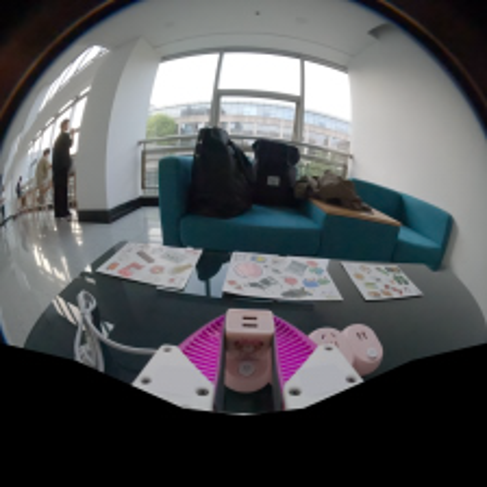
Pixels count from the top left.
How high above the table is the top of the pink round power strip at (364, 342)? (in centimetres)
3.2 centimetres
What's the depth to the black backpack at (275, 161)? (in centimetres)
107.0 centimetres
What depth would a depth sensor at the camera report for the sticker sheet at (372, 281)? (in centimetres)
34.6 centimetres
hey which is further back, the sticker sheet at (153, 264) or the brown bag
The brown bag
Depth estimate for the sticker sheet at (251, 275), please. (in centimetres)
35.7 centimetres
